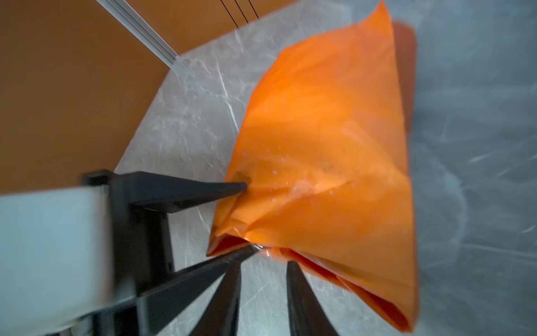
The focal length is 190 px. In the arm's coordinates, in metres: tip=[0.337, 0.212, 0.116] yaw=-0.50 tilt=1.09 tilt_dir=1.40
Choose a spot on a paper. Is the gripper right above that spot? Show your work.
Paper: pixel (320, 146)
Where the gripper would land: (322, 273)
Error right in the picture: about 0.035 m
Error up in the picture: about 0.072 m
Picture right, in the arm's axes = (cos(yaw), sin(yaw)) = (cos(-0.50), sin(-0.50)) = (0.878, -0.479)
Picture up, in the arm's axes = (-sin(yaw), cos(yaw)) = (0.479, 0.878)
Move = error right * picture right + error up * picture up = 0.035 * (0.878, -0.479) + 0.072 * (0.479, 0.878) = (0.065, 0.046) m
Goal = tip + move = (0.337, 0.212) + (0.065, 0.046) = (0.402, 0.258) m
Length of the move = sqrt(0.065^2 + 0.046^2) = 0.080 m
Lined up (within 0.02 m)? 0.080 >= 0.02, so no
